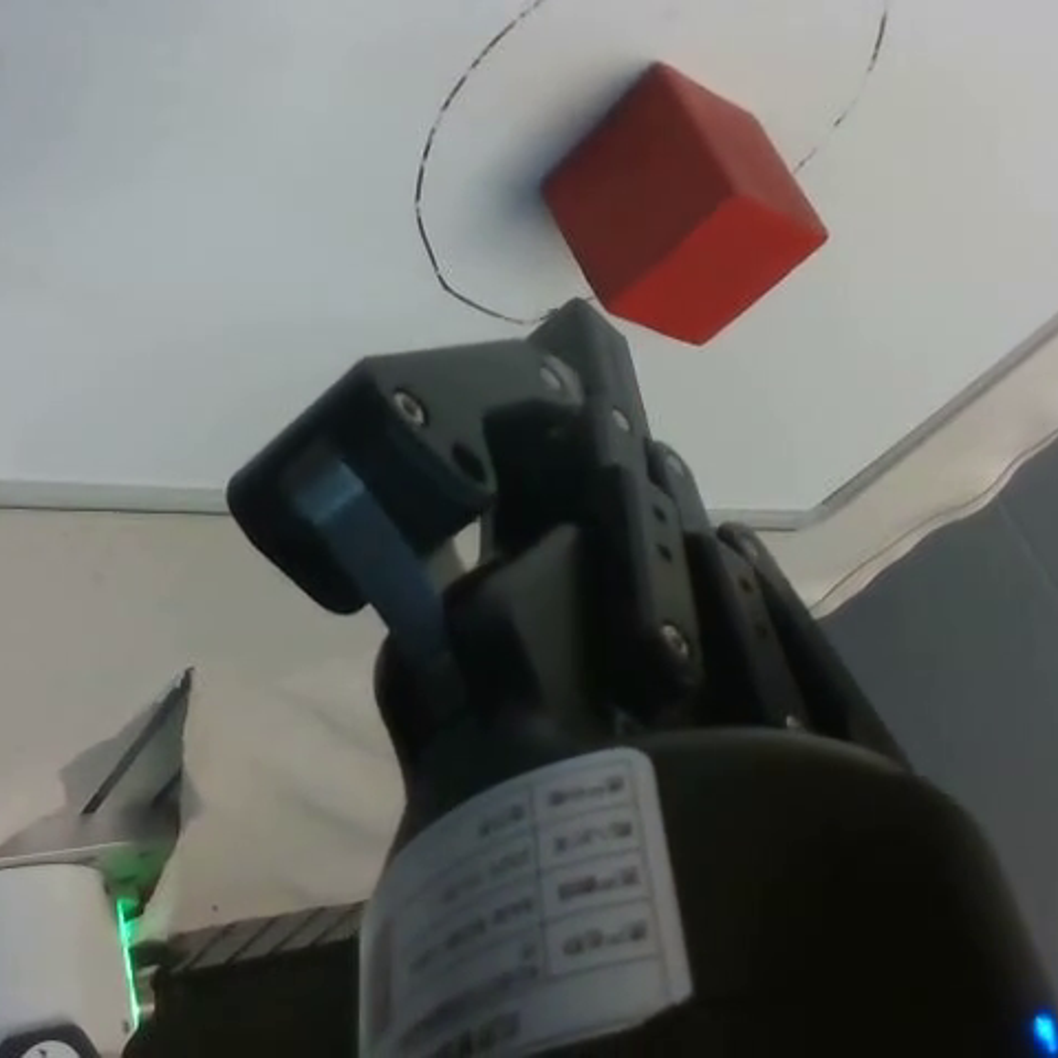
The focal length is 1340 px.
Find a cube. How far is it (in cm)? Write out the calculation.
Pixel: (686, 203)
Endpoints: (601, 117), (754, 302)
Size in the image = √((754 − 601)² + (302 − 117)²) = 240 px
Actual size ≈ 6.9 cm
Depth = focal length × actual size ÷ size in the image = 1340 × 6.9 ÷ 240 = 38.5 cm
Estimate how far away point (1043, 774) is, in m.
1.113
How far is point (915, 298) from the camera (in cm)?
53.5
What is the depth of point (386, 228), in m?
0.396
